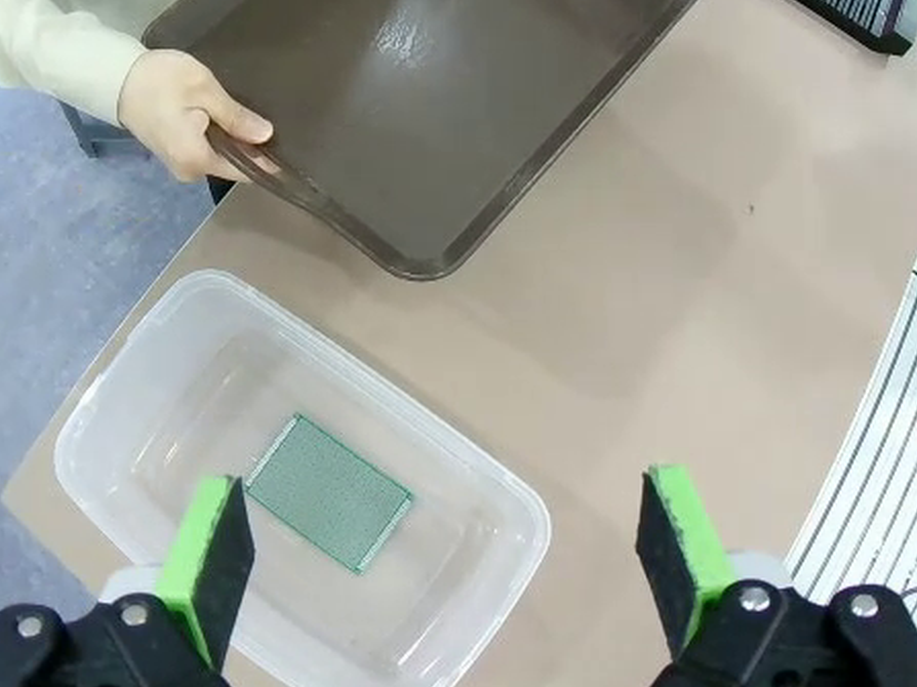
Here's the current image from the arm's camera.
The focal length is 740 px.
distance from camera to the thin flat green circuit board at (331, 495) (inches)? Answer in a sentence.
From the viewpoint of this photo, the thin flat green circuit board at (331, 495) is 22.3 inches away.
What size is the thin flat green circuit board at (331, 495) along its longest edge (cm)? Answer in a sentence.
End to end, the thin flat green circuit board at (331, 495) spans about 11.7 centimetres.
